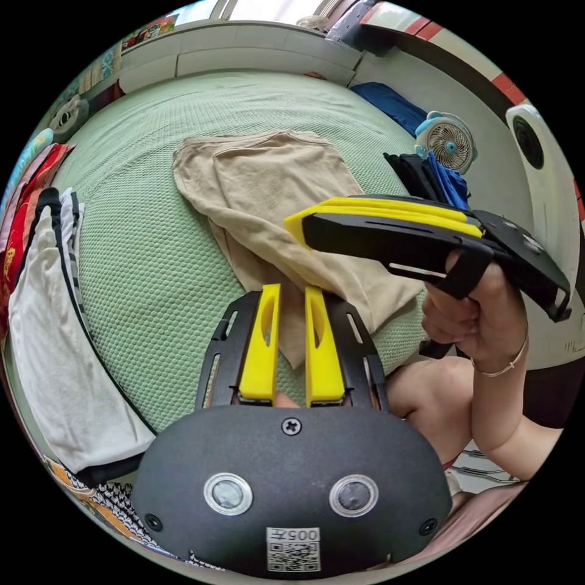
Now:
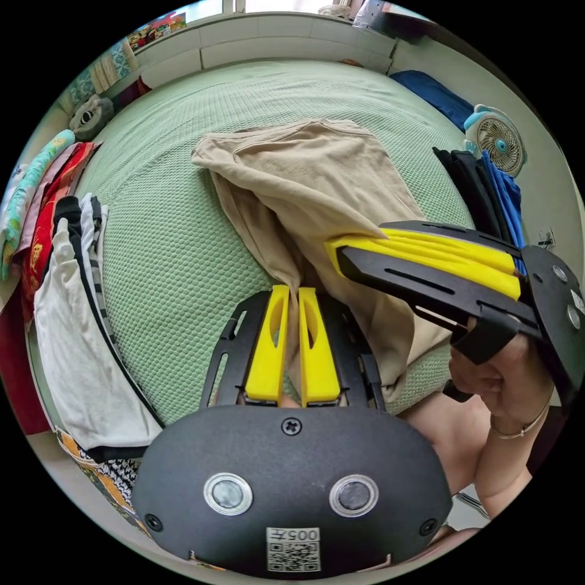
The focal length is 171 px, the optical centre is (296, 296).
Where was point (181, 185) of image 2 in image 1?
[162, 183]
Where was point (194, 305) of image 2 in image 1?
[179, 290]
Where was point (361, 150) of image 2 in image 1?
[321, 156]
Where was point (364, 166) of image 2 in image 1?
[324, 169]
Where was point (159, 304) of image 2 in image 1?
[142, 293]
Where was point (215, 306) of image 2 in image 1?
[200, 289]
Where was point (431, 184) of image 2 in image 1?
[381, 184]
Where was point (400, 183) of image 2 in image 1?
[354, 183]
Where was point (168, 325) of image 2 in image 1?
[152, 313]
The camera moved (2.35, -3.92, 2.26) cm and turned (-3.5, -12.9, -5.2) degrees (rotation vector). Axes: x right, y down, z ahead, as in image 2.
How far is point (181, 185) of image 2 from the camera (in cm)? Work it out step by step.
Match in image 1: (162, 183)
Lens distortion: too large to triangulate
Estimated depth ≈ 18.7 cm
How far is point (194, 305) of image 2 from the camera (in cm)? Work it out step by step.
Match in image 1: (179, 290)
Lens distortion: too large to triangulate
Estimated depth ≈ 17.7 cm
